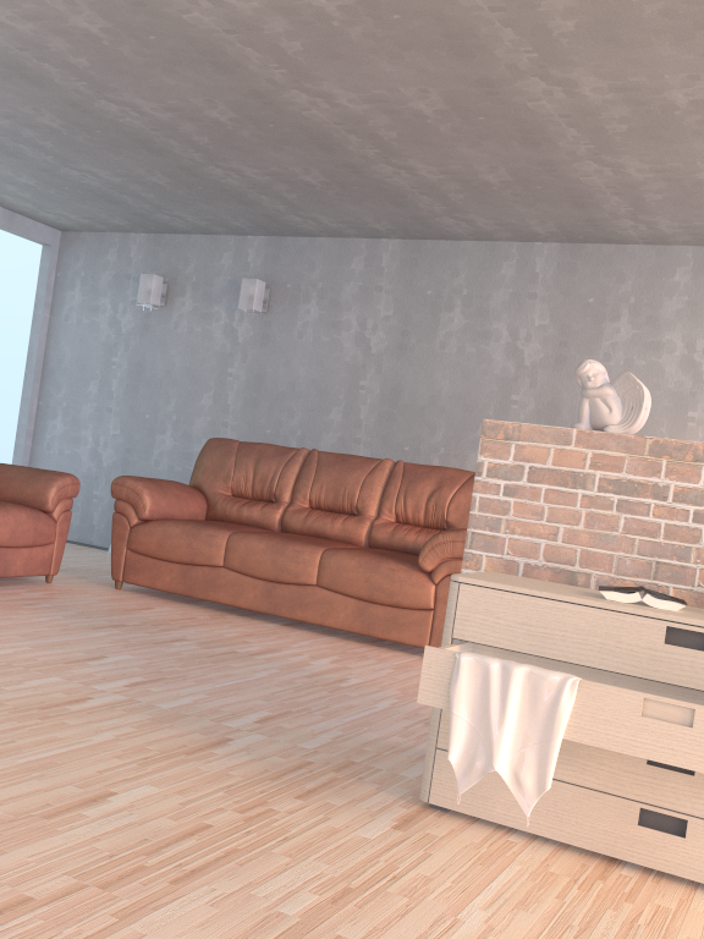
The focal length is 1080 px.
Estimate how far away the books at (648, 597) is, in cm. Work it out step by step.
Edge pixels: (599, 589), (685, 604)
True span ≈ 22.1 cm
Span in the image = √((685 − 599)² + (604 − 589)²) = 87 px
Distance = focal length × true span / span in the image = 1080 × 22.1 / 87 = 274.3 cm
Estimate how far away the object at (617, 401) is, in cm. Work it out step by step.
Edge pixels: (580, 401), (651, 401)
True span ≈ 20.8 cm
Span in the image = 651 − 580 = 71 px
Distance = focal length × true span / span in the image = 1080 × 20.8 / 71 = 316.4 cm
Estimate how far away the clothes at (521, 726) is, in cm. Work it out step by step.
Edge pixels: (493, 658), (457, 802)
True span ≈ 34.6 cm
Span in the image = √((493 − 457)² + (802 − 658)²) = 148 px
Distance = focal length × true span / span in the image = 1080 × 34.6 / 148 = 252.5 cm
